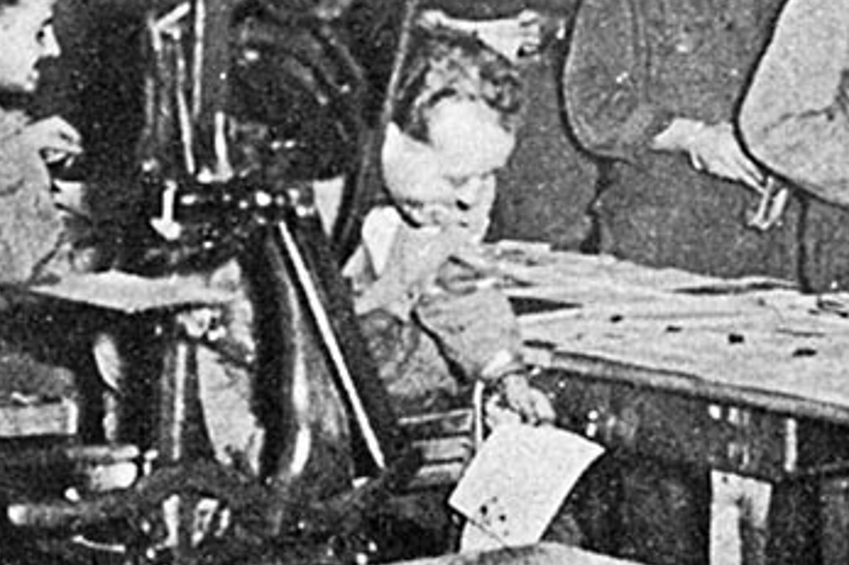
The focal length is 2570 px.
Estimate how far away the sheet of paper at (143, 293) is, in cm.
237.3
